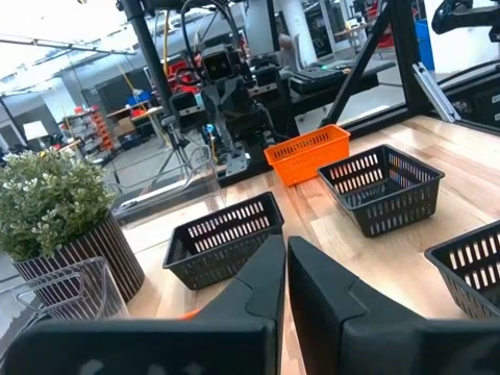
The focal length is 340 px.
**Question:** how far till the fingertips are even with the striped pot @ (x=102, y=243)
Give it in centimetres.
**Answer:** 29.9 centimetres

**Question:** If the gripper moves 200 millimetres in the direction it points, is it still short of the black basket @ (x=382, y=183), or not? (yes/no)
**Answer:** yes

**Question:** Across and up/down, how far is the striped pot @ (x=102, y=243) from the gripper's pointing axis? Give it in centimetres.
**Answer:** 21.4 centimetres to the left, 16.2 centimetres down

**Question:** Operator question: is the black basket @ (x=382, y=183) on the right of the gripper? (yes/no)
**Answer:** yes

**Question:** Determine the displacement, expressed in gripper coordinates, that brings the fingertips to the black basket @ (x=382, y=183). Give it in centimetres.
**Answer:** 18.1 centimetres to the right, 10.7 centimetres down, 38.5 centimetres forward

